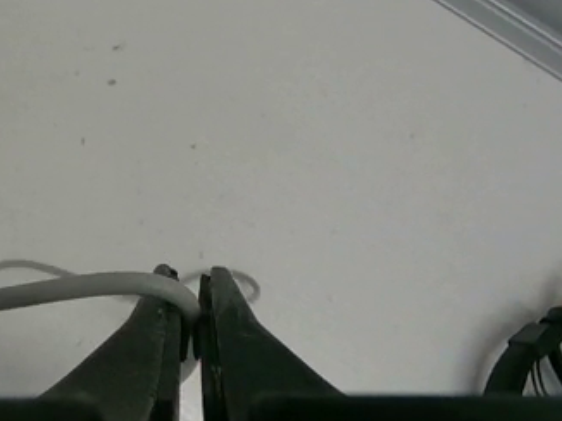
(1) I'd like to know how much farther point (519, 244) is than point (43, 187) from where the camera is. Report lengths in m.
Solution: 0.095m
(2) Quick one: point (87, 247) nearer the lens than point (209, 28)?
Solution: yes
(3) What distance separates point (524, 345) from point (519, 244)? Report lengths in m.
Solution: 0.087m
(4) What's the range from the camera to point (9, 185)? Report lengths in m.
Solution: 0.409m
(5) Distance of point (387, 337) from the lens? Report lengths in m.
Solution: 0.460m
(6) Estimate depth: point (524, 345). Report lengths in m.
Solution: 0.451m
